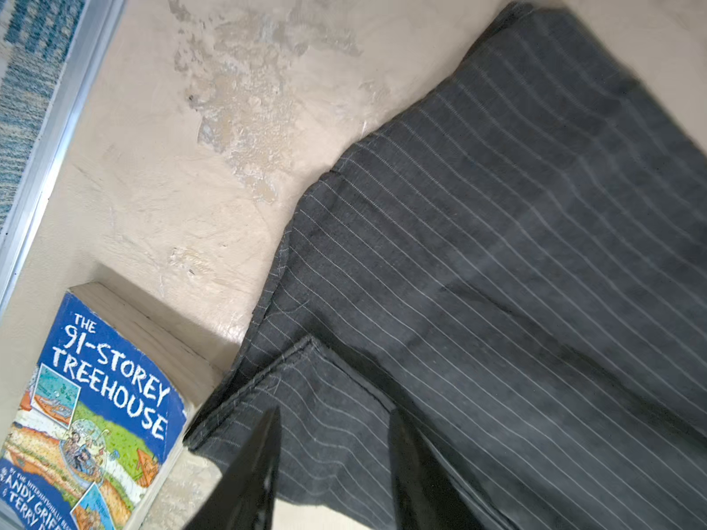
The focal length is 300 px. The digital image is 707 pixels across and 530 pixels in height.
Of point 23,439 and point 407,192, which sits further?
point 23,439

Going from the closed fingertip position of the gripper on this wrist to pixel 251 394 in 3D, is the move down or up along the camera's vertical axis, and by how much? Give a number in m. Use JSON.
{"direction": "down", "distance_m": 0.040}

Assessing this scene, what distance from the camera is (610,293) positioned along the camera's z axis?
0.205 metres

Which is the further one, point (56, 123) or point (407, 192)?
point (56, 123)

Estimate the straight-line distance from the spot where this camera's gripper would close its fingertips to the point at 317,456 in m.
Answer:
0.153

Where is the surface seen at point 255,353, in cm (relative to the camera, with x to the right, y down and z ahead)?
(-7.4, 6.1, 21.8)

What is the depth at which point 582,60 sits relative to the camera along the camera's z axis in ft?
0.601

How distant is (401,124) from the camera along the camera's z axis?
0.194 m

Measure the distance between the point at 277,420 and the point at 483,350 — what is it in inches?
6.35

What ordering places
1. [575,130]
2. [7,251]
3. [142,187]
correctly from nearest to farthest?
[575,130] < [142,187] < [7,251]

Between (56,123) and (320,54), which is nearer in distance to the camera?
(320,54)

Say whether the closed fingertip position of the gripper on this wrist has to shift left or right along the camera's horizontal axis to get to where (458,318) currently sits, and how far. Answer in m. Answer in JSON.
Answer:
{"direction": "right", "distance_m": 0.079}

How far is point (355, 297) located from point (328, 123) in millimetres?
113

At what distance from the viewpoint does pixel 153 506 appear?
0.261 m

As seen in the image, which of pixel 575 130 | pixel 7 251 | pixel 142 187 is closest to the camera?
pixel 575 130

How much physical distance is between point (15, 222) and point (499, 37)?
1.390 feet

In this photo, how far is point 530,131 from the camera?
0.191 meters

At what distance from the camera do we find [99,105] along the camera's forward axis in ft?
0.672

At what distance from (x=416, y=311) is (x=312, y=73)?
0.167m

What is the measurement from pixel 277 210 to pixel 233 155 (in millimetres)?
48

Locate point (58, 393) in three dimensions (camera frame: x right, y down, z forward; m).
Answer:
(-0.229, 0.094, 0.218)

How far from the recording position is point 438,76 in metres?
0.191

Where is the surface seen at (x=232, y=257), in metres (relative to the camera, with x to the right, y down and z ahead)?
(-0.092, -0.005, 0.218)

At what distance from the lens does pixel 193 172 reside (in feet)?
0.685

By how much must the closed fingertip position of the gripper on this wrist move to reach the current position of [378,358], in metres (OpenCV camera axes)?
(0.024, 0.014, 0.119)

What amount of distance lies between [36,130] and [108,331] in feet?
0.691

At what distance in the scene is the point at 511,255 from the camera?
0.672ft
